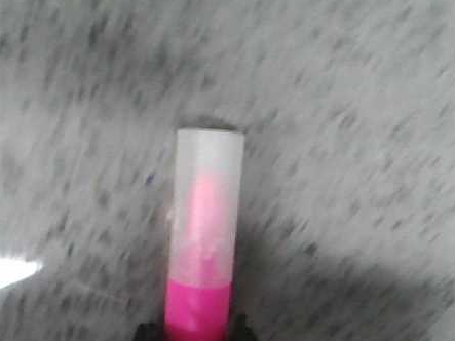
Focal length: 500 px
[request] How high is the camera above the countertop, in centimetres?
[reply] 12.2
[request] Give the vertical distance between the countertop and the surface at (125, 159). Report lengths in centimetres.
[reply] 0.0
